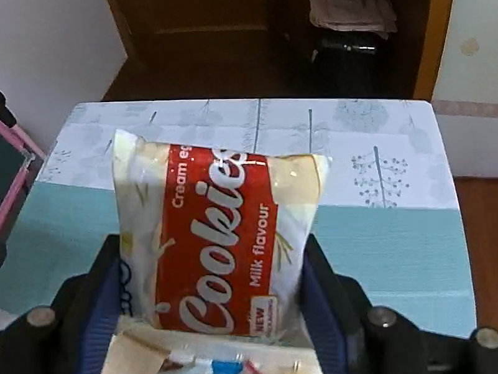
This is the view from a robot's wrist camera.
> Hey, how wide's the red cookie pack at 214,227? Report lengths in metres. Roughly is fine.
Roughly 0.05 m.
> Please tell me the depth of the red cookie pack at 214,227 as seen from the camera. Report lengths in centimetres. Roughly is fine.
I'd say 10 cm.
